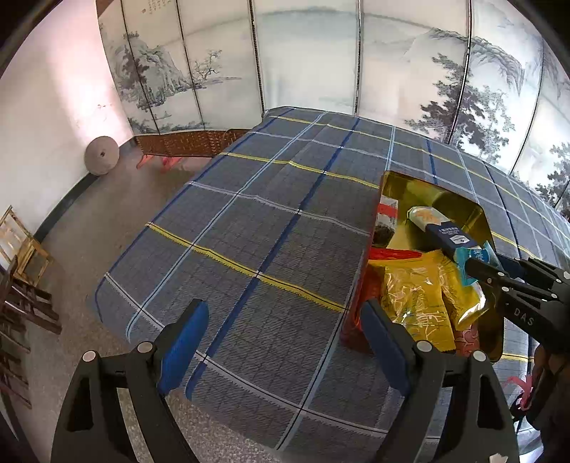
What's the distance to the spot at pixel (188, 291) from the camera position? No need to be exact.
23 centimeters.

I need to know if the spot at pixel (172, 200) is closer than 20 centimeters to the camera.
No.

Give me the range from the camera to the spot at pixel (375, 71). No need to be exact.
70 centimeters.

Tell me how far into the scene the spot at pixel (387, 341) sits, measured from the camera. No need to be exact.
8 centimeters.

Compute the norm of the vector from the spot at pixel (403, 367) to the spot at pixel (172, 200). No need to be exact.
38 centimeters.

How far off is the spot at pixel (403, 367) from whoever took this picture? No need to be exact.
6 centimeters.

